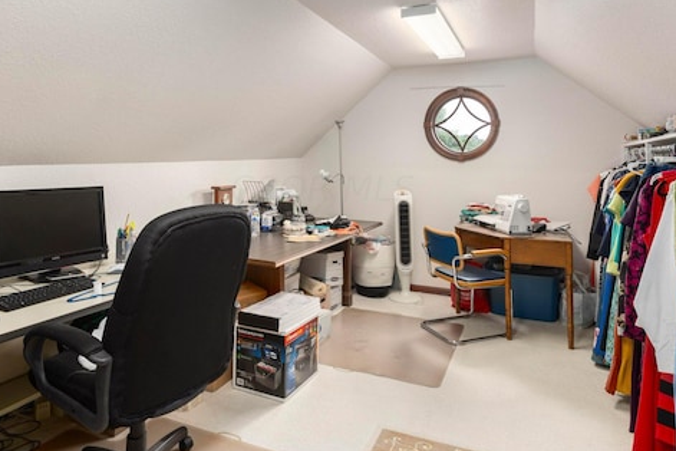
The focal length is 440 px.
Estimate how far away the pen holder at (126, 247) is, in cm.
268.9
